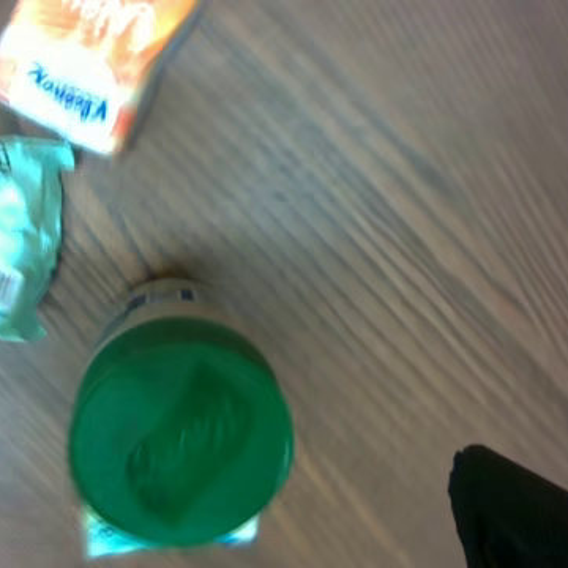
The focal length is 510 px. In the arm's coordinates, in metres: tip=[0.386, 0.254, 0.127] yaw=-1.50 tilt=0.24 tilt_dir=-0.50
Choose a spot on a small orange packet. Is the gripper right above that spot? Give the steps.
Small orange packet: pixel (81, 52)
Spot straight below the gripper: (186, 371)
Error right in the picture ≈ -0.030 m
Error up in the picture ≈ 0.091 m
Picture right, in the arm's axes = (cos(yaw), sin(yaw)) = (cos(-1.50), sin(-1.50)) = (0.071, -0.997)
Picture up, in the arm's axes = (-sin(yaw), cos(yaw)) = (0.997, 0.071)
Move = error right × picture right + error up × picture up = -0.030 × (0.071, -0.997) + 0.091 × (0.997, 0.071) = (0.089, 0.036) m
Goal = tip + move = (0.386, 0.254) + (0.089, 0.036) = (0.475, 0.290) m
Distance to move = √(0.089² + 0.036²) = 0.096 m
Lined up (within 0.02 m)? 0.096 ≥ 0.02, so no
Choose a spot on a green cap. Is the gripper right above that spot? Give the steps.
Green cap: pixel (183, 431)
Spot straight below the gripper: (186, 371)
Error right in the picture ≈ 0.000 m
Error up in the picture ≈ -0.017 m
Picture right, in the arm's axes = (cos(yaw), sin(yaw)) = (cos(-1.50), sin(-1.50)) = (0.071, -0.997)
Picture up, in the arm's axes = (-sin(yaw), cos(yaw)) = (0.997, 0.071)
Move = error right × picture right + error up × picture up = 0.000 × (0.071, -0.997) + (-0.017) × (0.997, 0.071) = (-0.017, -0.001) m
Goal = tip + move = (0.386, 0.254) + (-0.017, -0.001) = (0.369, 0.253) m
Distance to move = √((-0.017)² + (-0.001)²) = 0.017 m
Lined up (within 0.02 m)? 0.017 < 0.02, so yes
